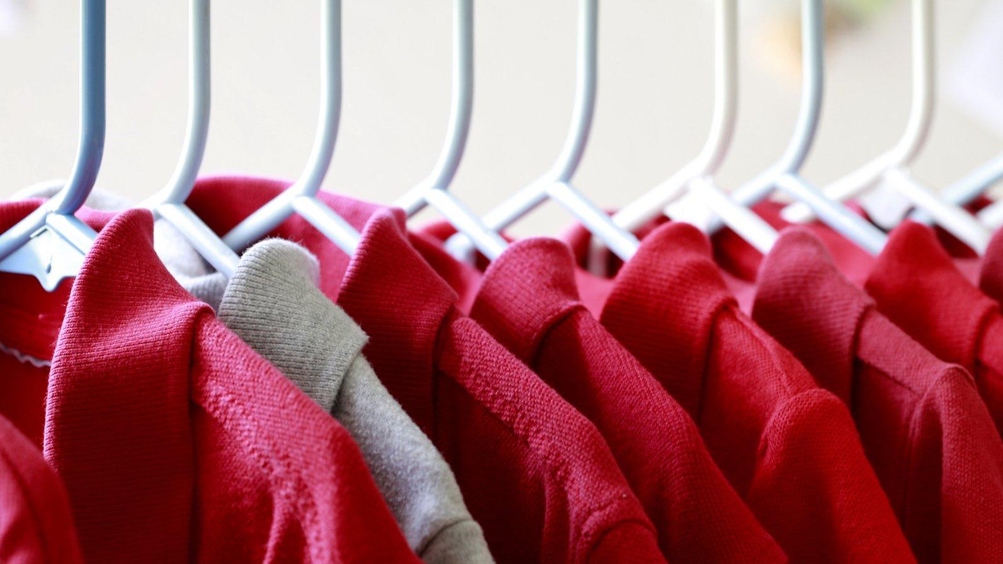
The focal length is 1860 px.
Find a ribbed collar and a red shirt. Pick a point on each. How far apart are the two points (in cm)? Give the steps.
Ribbed collar: pixel (125, 391), depth ~ 44.3 cm
Red shirt: pixel (467, 391), depth ~ 47.9 cm
Difference in the image plane ~ 7.8 cm
Depth difference = 47.9 - 44.3 = 3.6 cm
Distance = sqrt(difference in the image plane**2 + depth difference**2) = sqrt(7.8**2 + 3.6**2) = 8.6 cm
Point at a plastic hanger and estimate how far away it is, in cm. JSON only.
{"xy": [195, 70], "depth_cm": 51.5}
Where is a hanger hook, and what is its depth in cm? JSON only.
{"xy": [583, 82], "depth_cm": 58.5}
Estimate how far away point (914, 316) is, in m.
0.568
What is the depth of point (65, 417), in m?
0.439
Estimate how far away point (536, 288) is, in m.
0.509
